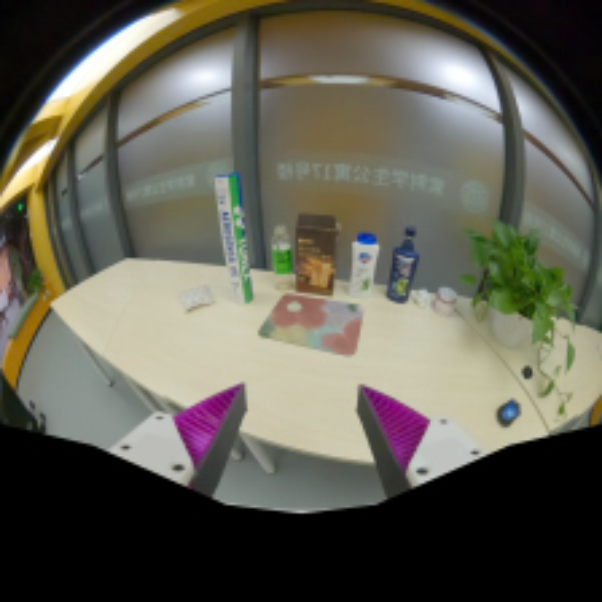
Prompt: How much distance separates the camera from the small green bottle at x=280, y=256? Round it. Reply in plain English.
Response: That's 0.71 m.

Prompt: How much distance separates the camera from the brown carton at x=315, y=253? Round it. Reply in plain English.
Response: That's 0.67 m.

Prompt: How much distance separates the camera from point x=124, y=227? Round it. Reply in plain English.
Response: That's 1.08 m.

